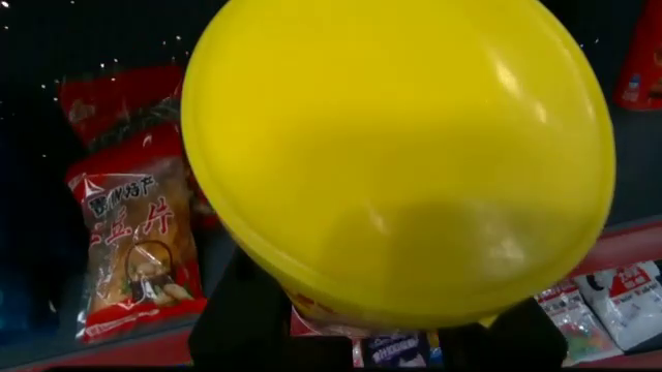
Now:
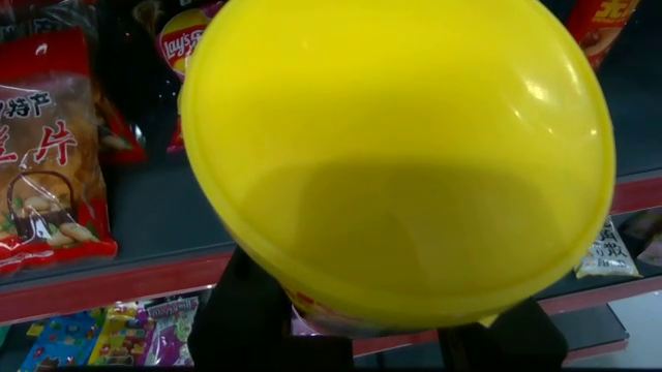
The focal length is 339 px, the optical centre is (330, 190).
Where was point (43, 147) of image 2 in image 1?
[150, 220]
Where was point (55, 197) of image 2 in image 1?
[159, 262]
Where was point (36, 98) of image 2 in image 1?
[144, 181]
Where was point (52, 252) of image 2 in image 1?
[158, 310]
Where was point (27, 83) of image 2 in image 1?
[137, 169]
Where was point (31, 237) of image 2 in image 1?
[142, 297]
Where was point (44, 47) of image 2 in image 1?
[149, 138]
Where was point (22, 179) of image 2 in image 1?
[135, 248]
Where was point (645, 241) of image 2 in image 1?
out of view
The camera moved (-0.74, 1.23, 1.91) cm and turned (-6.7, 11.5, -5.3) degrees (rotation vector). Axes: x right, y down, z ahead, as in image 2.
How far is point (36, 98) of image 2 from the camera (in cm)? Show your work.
Same point in image 1: (144, 181)
Lens distortion: small
Corrected for the turn = (144, 181) rotated by (6.7, -11.5, 5.3) degrees = (43, 113)
Parallax in y = 113 - 98 = 15 px
Pixels from centre = 113 - 190 = -77 px
Depth = (focal length × move down - pixels from centre × move ahead) / parallax = (339 × 1.23 - (-77) × 1.91) / 15 = (416.97 - (-147.07)) / 15 = 564.04 / 15 = 37.6 cm
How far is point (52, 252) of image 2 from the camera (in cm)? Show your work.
Same point in image 1: (158, 310)
Lens distortion: small
Corrected for the turn = (158, 310) rotated by (6.7, -11.5, 5.3) degrees = (59, 259)
Parallax in x = 59 - 52 = 7 px, too small to triangulate
Estimated depth ≈ 36.0 cm
